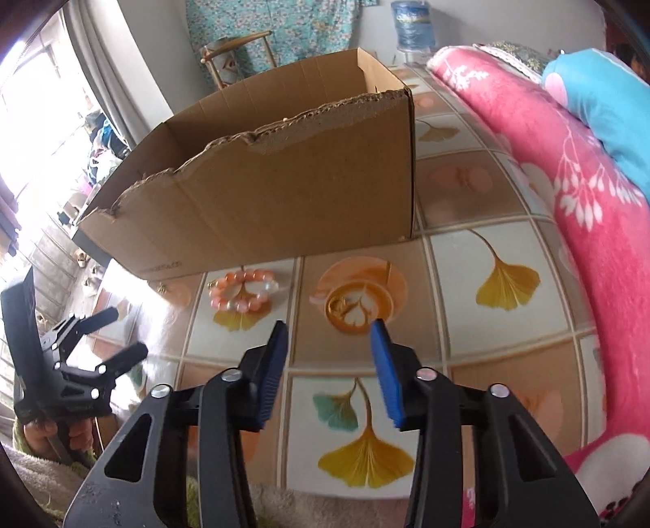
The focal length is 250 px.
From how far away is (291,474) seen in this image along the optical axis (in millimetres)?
108

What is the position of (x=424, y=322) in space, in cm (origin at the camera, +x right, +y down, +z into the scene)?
(5.7, 3.4, 14.4)

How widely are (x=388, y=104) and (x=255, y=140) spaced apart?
0.220 feet

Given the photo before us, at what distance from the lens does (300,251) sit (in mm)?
191

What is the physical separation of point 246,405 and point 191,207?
13.3cm

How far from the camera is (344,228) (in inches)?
6.68

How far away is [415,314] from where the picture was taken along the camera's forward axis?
0.486 feet

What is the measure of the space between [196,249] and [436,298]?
7.32 inches

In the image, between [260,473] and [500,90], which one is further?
[500,90]

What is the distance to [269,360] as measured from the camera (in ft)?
0.291

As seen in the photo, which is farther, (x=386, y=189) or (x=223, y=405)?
(x=386, y=189)

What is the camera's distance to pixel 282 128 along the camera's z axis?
10.6 centimetres

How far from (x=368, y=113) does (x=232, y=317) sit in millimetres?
166

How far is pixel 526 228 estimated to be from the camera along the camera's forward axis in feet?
0.494

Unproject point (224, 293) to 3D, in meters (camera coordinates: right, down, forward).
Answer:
(-0.089, 0.022, 0.192)

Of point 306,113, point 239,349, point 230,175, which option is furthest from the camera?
point 239,349

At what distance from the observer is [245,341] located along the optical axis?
166mm

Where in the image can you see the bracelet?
(244, 293)
